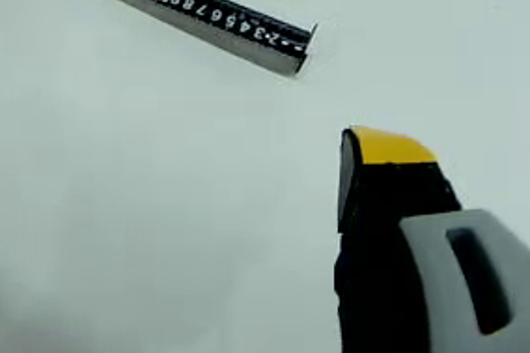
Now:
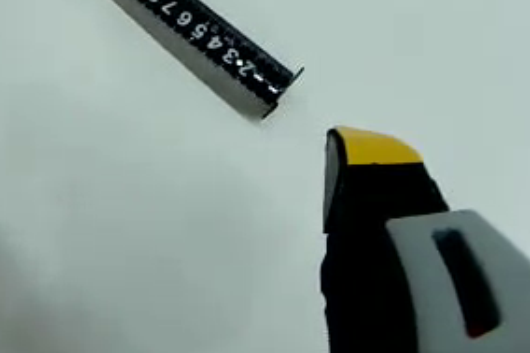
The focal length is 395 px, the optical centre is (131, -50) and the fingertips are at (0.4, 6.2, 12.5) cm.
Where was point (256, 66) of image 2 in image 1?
[280, 34]
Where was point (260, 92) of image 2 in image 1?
[290, 52]
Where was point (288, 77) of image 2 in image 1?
[306, 35]
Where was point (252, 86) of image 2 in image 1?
[283, 50]
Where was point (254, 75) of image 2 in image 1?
[281, 42]
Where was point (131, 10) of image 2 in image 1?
[173, 21]
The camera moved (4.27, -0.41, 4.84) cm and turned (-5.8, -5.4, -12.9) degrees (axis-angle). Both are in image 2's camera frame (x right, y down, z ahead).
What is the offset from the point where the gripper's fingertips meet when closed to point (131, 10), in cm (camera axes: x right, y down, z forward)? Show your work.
Match in image 1: (173, 21)
Lens distortion: small
Without the rotation = (173, 21) rotated by (5.8, 5.4, 12.9) degrees = (197, -7)
Parallax in x = 197 - 131 = 66 px
Pixels from centre = 197 - 131 = 66 px
Depth = (focal length * move right - pixels from centre * move ahead) / parallax = (395 * 4.27 - 66 * 4.84) / 66 = (1686.65 - 319.44) / 66 = 1367.21 / 66 = 20.7 cm
Right of the camera = (x - centre x) * depth / focal length = (131 - 131) * 20.7 / 395 = 0.0 cm
Down from the camera = (y - centre y) * depth / focal length = (10 - (-50)) * 20.7 / 395 = 3.1 cm
Offset = (right, down, depth) - fingertips = (0.0, 3.1, 20.7) - (0.4, 6.2, 12.5) = (-0.4, -3.1, 8.2) cm
Is that point where the fingertips would close? no
